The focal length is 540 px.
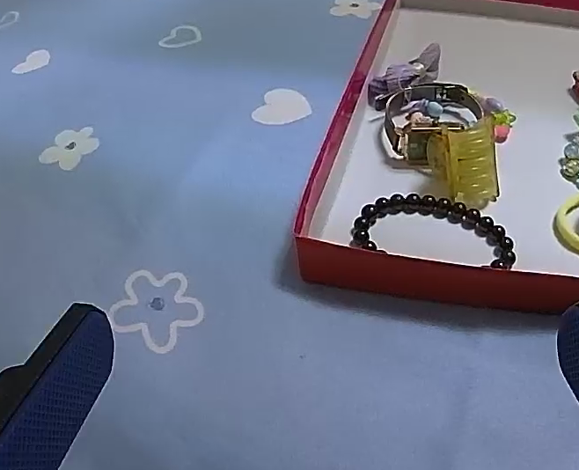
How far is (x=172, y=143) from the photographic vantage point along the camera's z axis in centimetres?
31.7

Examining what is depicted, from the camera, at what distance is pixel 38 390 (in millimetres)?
84

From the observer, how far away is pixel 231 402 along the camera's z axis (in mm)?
204

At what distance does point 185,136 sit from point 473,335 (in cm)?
20.3

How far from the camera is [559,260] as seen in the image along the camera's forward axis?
0.747 ft

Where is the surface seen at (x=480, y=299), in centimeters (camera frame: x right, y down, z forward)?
(7.7, 2.8, 21.2)

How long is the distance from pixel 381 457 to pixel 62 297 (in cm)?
16.0

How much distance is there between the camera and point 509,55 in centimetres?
34.5

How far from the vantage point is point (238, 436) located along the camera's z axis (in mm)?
195

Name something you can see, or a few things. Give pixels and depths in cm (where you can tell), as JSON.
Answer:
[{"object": "gold watch", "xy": [419, 113]}, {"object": "blue bedsheet", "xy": [116, 167], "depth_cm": 30.6}, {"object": "red tray", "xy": [528, 303], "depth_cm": 20.5}, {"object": "black bead bracelet", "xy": [431, 222]}]

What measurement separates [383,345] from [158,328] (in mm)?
95

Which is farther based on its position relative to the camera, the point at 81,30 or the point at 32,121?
the point at 81,30

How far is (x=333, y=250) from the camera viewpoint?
0.218 meters

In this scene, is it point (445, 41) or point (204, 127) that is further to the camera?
point (445, 41)

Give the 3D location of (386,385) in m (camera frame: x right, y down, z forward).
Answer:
(0.036, 0.059, 0.201)

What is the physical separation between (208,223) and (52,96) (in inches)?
7.89

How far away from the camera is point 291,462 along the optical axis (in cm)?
18.7
